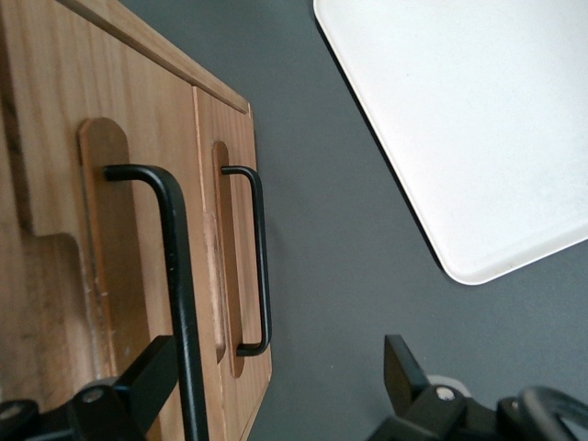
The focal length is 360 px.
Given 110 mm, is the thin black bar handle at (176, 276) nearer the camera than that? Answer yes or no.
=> no
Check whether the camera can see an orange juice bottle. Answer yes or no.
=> no
